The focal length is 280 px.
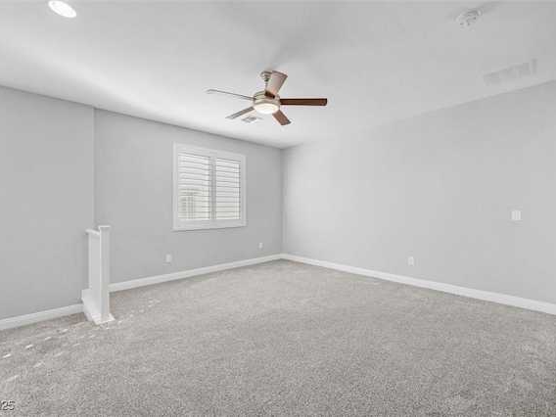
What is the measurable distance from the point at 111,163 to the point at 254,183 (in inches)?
106

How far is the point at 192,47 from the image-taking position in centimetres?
236

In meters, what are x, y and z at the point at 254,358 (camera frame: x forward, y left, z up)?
(2.20, 0.19, -1.20)

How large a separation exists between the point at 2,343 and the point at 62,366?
95cm

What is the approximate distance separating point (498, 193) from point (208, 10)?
3.81 metres

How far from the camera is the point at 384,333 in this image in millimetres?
2656

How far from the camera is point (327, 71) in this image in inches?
111

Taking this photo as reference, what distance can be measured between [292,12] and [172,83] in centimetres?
164

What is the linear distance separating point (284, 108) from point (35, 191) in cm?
318

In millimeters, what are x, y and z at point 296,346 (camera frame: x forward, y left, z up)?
(2410, -154, -1196)

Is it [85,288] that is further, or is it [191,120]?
[191,120]

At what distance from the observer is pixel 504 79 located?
3077 mm

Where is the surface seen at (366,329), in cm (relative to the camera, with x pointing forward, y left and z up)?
(274, -87, -119)

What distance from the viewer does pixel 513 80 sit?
10.3 ft

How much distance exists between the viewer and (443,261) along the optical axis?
4.00m

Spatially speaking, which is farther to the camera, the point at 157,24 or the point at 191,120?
the point at 191,120

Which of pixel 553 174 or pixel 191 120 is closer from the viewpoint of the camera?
pixel 553 174

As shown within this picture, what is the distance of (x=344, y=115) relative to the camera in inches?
163

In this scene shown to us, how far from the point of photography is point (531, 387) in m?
1.87

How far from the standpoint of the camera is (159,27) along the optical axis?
2.10m

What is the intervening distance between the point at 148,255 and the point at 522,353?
450 cm

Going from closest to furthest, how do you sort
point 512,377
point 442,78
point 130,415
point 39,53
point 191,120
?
point 130,415 < point 512,377 < point 39,53 < point 442,78 < point 191,120

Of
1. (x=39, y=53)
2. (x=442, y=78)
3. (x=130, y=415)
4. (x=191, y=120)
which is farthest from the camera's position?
(x=191, y=120)
